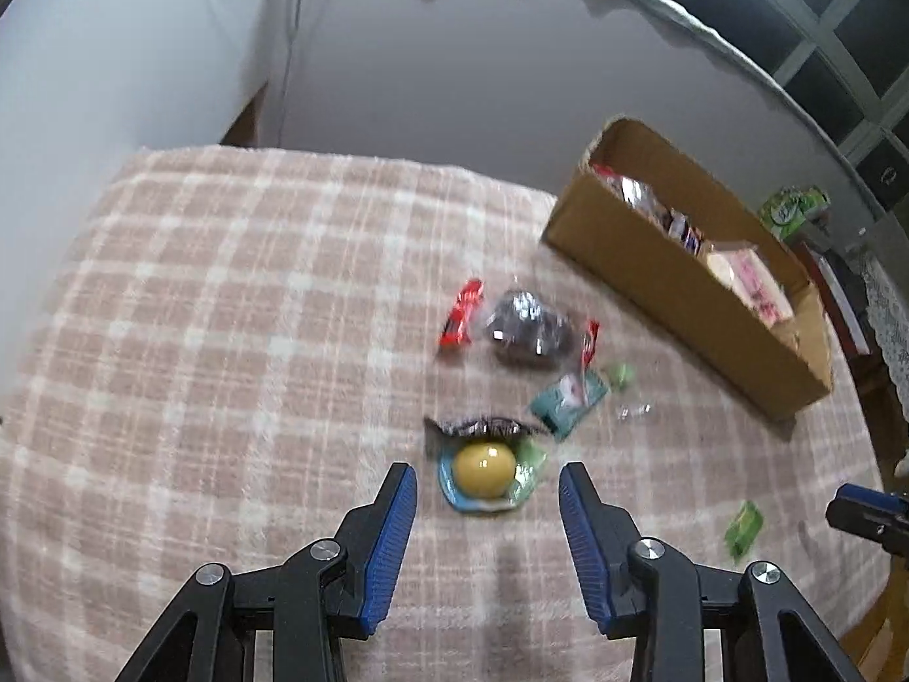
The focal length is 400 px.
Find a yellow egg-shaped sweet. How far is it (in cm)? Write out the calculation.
Position in the image: (484, 466)
Endpoints: (452, 470), (515, 470)
Size in the image = 515 - 452 = 63 px
Physical size ≈ 2.7 cm
Depth = focal length · physical size / size in the image = 400 · 2.7 / 63 = 17.1 cm
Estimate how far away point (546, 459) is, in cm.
19.4
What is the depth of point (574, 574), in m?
0.17
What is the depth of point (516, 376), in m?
0.21
